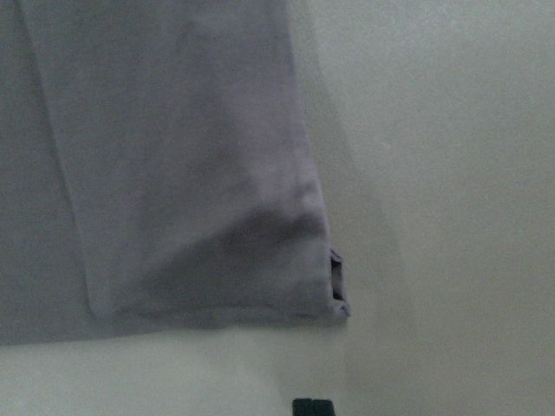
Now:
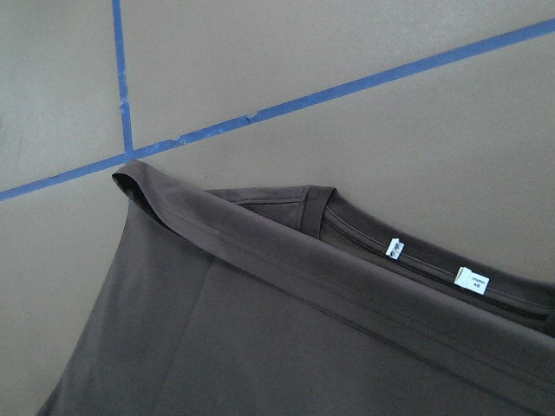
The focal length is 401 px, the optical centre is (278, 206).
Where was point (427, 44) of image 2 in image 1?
out of view
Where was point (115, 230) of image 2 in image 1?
out of view
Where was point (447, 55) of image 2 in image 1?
out of view
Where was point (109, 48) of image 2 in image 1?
out of view
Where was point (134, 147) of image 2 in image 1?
out of view
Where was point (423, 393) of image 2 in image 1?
out of view
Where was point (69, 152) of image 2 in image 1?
out of view
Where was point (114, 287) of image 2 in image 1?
out of view
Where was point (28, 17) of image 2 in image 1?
out of view
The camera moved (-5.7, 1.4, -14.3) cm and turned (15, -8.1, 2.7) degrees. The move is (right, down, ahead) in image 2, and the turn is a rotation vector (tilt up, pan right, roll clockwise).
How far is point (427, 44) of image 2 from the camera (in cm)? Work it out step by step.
Match in image 1: out of view, so can't triangulate
Estimated depth: about 31.5 cm
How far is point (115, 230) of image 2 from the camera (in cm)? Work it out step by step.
Match in image 1: out of view, so can't triangulate
Estimated depth: about 37.7 cm
